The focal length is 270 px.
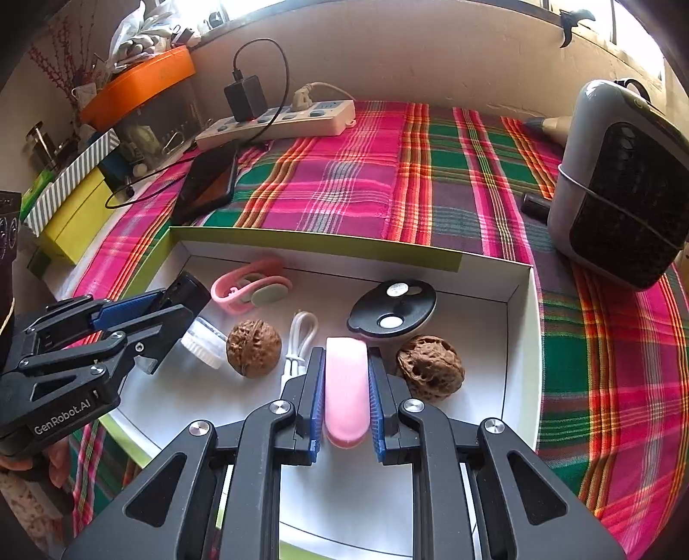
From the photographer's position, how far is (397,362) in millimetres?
109

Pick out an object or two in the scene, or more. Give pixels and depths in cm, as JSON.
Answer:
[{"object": "pink case", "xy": [347, 387], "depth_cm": 10.0}]

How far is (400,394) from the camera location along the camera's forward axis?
8.6cm

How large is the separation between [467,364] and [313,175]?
0.658 feet

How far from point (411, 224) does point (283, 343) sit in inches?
4.58

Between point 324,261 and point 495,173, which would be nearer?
point 324,261

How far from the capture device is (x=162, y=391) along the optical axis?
0.133 metres

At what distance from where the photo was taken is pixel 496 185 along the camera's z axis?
193 mm

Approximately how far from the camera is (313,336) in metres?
0.136

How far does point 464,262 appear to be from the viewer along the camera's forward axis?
0.387 feet

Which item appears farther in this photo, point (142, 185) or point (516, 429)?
point (142, 185)

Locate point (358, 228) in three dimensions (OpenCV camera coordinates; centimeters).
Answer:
(1.1, -4.2, 18.1)

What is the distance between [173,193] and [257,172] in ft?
0.428

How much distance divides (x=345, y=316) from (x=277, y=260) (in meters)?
0.053

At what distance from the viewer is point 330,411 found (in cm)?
9.5

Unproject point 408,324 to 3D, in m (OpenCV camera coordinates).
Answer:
(0.028, 0.015, 0.110)

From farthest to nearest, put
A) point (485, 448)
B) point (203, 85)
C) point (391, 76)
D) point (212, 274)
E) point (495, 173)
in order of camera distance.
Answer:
point (203, 85), point (391, 76), point (495, 173), point (212, 274), point (485, 448)

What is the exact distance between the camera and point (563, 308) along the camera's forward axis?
123mm
